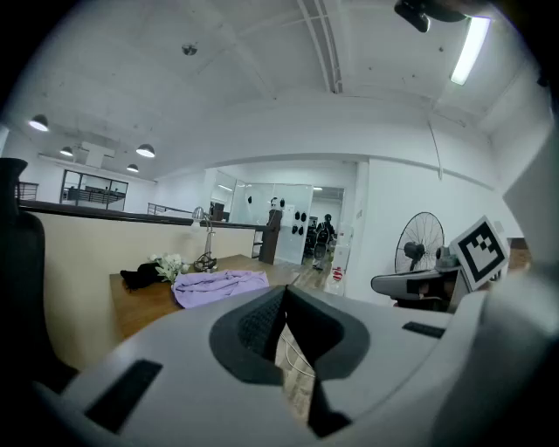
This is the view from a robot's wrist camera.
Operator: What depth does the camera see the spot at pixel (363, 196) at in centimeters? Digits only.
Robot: 184
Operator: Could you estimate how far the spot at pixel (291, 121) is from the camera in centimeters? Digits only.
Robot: 193
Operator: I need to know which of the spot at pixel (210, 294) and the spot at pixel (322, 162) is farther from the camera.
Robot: spot at pixel (322, 162)
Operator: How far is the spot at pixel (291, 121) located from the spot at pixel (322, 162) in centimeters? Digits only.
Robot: 198
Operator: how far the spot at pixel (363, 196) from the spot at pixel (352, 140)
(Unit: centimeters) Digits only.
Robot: 85
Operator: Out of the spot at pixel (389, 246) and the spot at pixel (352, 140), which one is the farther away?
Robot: spot at pixel (352, 140)
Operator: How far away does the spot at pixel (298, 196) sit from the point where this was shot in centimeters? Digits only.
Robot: 393
